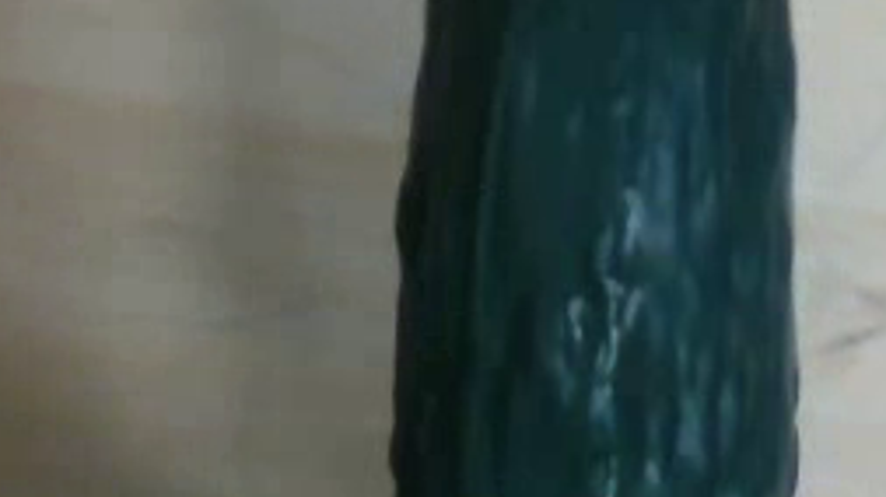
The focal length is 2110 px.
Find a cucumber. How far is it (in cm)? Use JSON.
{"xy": [593, 218], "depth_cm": 16.6}
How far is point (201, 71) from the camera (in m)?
0.243
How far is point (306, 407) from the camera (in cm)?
24.2
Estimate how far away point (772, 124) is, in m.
0.171
